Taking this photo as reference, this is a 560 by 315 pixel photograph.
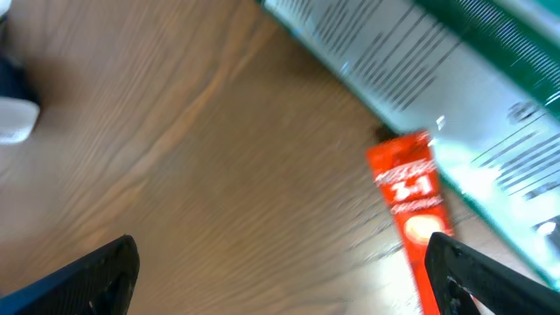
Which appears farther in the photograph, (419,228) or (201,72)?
(201,72)

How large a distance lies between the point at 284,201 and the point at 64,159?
1.076 ft

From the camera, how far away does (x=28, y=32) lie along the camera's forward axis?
37.8 cm

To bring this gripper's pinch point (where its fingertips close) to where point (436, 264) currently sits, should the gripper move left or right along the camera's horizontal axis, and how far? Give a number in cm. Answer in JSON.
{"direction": "right", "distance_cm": 5.0}

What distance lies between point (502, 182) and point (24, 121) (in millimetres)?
520

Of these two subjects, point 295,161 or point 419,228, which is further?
point 295,161

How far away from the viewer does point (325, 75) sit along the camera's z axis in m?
0.183

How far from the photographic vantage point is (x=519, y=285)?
0.061 meters

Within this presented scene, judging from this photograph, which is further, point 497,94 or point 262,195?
point 262,195

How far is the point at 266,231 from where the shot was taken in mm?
221

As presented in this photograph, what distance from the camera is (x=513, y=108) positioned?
0.403 ft

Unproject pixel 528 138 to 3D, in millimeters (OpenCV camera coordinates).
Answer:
(110, -8, 123)

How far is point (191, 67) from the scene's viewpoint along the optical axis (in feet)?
0.786

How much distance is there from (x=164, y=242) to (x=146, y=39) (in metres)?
0.197

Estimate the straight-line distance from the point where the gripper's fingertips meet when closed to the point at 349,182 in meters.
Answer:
0.102

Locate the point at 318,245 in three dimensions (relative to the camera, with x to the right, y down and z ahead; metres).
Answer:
(0.029, 0.063, 0.200)

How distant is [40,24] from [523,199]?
0.511 m

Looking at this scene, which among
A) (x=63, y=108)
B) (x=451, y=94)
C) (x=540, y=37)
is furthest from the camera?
(x=63, y=108)

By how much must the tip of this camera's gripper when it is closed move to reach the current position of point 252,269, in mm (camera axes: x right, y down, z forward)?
(-20, 59, 138)

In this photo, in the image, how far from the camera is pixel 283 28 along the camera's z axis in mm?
193

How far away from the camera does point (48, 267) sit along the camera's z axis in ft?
1.423

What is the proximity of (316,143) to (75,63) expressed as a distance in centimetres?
31.2

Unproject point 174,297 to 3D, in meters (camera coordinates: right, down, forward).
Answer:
(-0.105, 0.144, 0.288)

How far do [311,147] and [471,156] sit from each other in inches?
3.59

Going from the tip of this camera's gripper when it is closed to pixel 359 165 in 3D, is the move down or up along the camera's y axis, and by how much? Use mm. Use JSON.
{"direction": "up", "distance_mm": 29}

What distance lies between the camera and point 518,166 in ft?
0.421

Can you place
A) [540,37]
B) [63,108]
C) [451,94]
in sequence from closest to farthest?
[540,37] < [451,94] < [63,108]
